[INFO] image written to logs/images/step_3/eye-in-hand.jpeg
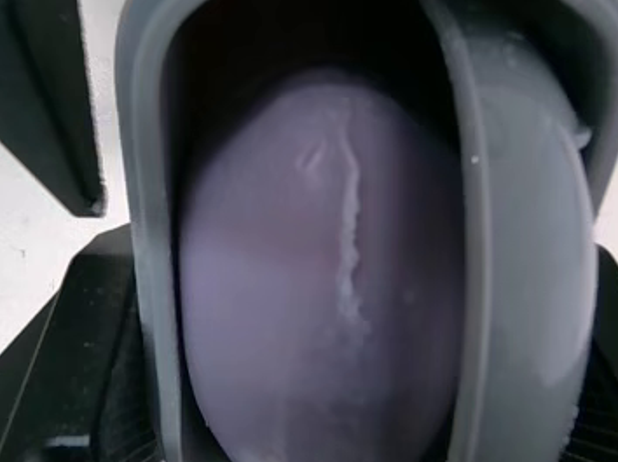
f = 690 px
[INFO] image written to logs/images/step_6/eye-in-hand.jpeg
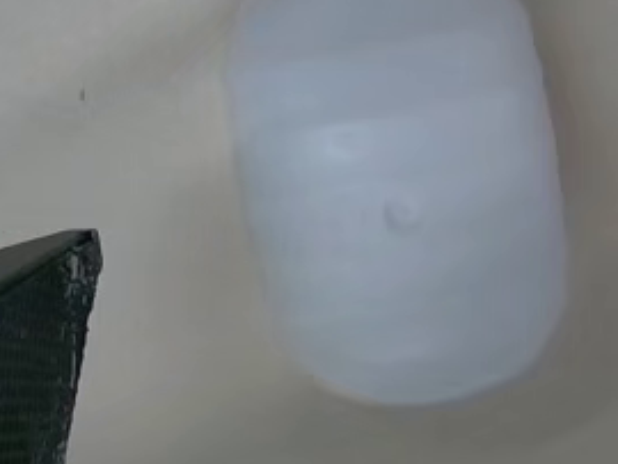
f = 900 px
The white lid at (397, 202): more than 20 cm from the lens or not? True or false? false
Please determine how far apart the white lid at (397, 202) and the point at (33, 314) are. 4.6 cm
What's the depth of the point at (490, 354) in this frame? 11.4 cm
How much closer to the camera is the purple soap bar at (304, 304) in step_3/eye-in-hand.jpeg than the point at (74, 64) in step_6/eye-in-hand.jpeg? 7.3 cm
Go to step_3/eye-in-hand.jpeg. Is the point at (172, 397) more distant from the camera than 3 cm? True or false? true
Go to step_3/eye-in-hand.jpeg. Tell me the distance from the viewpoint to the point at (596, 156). 7.2 cm
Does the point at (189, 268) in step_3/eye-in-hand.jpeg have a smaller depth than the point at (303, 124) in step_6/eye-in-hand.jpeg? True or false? true
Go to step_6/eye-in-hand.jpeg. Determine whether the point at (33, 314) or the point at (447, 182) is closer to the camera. the point at (33, 314)
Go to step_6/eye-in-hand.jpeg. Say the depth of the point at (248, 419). 13.2 cm
